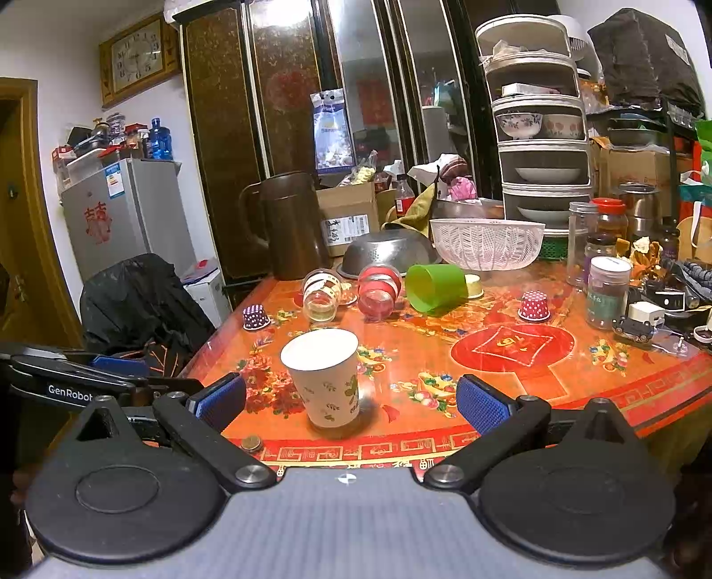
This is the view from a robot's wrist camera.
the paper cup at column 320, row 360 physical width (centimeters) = 6
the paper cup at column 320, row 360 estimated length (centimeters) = 9
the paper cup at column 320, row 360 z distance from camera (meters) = 0.27
